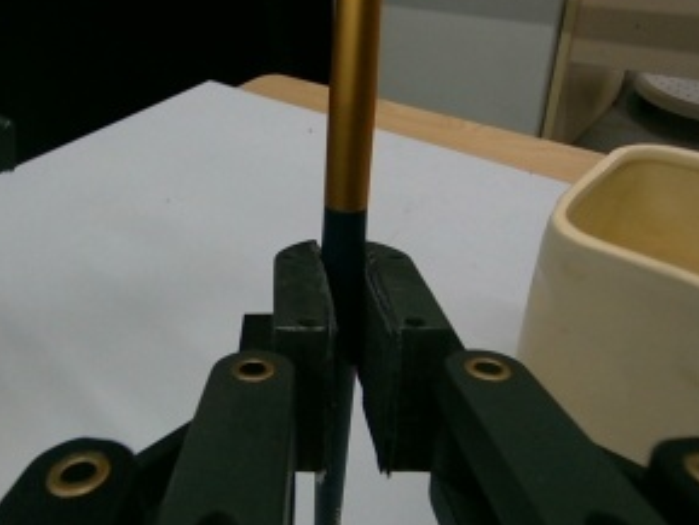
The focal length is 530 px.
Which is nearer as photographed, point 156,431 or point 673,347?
point 673,347

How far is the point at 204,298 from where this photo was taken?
32.5cm

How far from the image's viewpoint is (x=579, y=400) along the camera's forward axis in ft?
0.709

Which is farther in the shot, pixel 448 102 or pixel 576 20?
pixel 448 102

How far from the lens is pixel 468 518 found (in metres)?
0.068

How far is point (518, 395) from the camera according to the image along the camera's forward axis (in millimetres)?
67

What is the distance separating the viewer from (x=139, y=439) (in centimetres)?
24.7

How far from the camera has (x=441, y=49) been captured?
1.505 meters

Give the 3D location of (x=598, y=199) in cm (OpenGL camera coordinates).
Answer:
(9.9, 2.5, -22.2)

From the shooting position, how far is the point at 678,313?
0.558 ft

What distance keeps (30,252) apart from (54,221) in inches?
1.64

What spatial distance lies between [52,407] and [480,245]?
27.3 centimetres

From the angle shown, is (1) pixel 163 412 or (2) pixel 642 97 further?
(2) pixel 642 97

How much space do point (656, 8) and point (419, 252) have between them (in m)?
1.173

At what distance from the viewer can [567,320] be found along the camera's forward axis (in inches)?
7.86

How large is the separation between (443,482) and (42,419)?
0.838 feet

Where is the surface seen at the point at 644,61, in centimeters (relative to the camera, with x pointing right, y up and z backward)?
(66.8, 45.9, -126.5)

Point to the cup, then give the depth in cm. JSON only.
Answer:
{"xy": [673, 301], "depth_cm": 16.9}

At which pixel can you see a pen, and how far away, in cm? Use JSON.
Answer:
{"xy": [354, 97], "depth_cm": 8.2}
